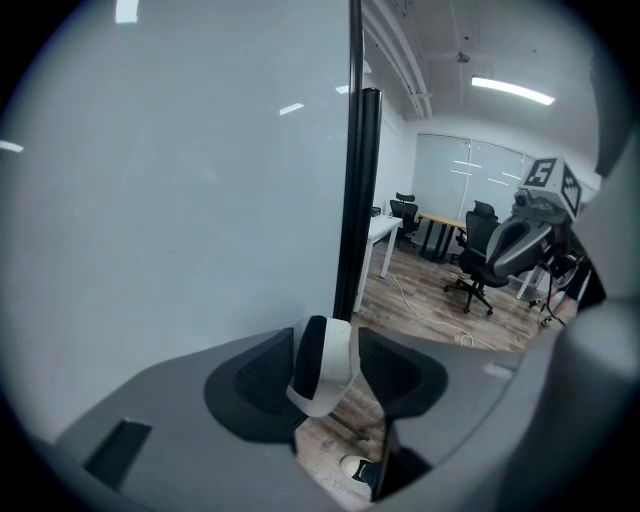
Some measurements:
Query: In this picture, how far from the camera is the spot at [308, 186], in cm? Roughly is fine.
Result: 10 cm
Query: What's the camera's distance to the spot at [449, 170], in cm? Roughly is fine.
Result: 230 cm
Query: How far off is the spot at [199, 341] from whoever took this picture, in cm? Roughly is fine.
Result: 7 cm
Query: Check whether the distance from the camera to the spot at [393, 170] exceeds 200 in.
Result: nope
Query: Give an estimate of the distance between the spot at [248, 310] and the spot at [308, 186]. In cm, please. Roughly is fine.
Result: 9 cm
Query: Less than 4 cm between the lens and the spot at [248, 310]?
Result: nope
